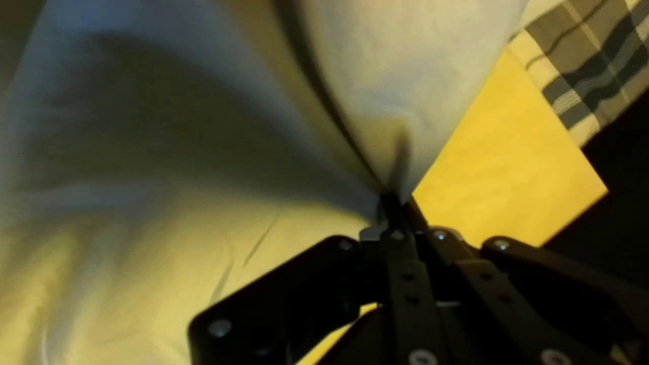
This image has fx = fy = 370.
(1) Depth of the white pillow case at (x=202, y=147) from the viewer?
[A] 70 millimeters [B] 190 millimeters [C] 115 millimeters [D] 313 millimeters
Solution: B
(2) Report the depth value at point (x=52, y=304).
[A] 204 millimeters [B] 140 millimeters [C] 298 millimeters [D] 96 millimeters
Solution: A
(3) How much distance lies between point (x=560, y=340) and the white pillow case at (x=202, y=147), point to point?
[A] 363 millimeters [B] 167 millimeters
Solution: B
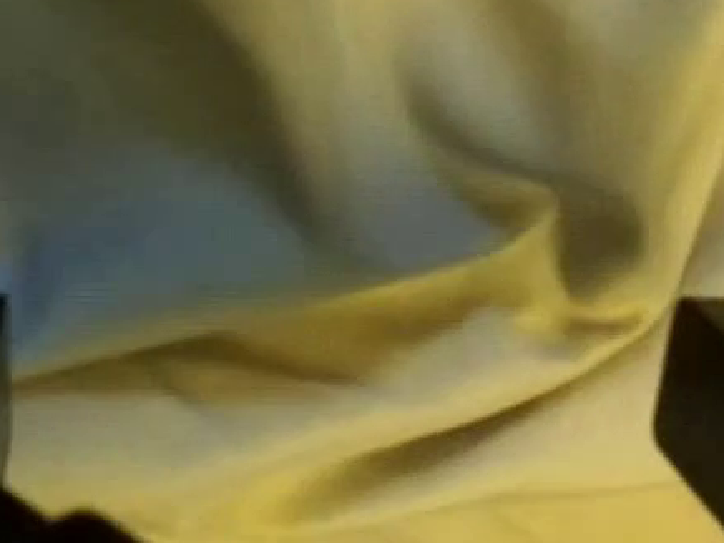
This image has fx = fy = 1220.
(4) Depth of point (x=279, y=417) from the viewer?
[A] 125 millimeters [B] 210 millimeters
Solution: B
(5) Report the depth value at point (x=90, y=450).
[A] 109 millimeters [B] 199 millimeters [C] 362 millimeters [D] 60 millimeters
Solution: B
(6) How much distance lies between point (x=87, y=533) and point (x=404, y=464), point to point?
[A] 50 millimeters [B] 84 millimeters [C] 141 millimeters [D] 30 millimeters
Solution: C
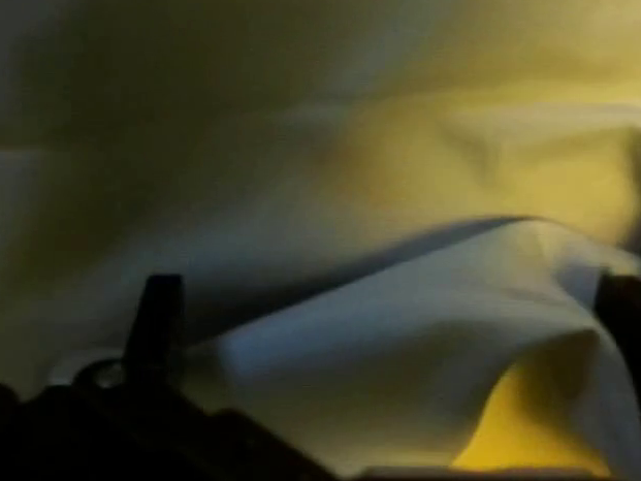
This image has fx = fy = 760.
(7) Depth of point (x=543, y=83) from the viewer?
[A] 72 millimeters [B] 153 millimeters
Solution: B
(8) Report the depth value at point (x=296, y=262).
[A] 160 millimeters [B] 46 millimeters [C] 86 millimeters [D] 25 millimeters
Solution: A
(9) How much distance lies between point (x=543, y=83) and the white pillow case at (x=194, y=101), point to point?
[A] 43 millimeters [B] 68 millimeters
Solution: B
